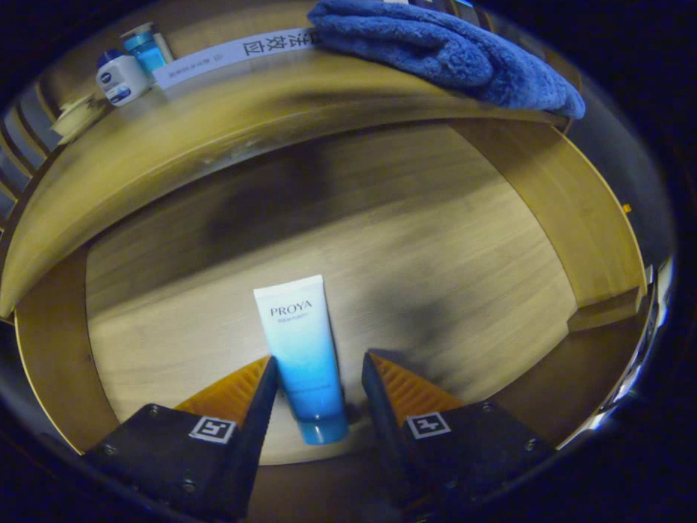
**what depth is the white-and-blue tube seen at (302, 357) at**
approximately 14.0 centimeters

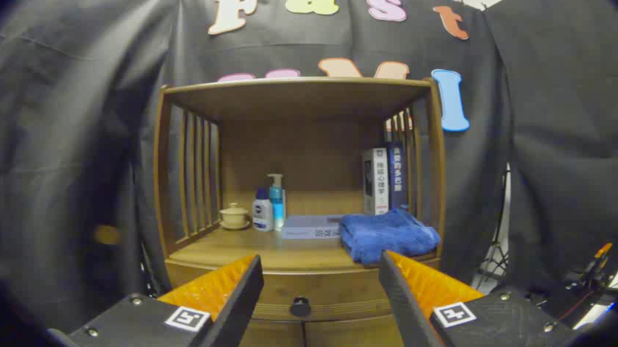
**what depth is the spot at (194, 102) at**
approximately 49.9 centimeters

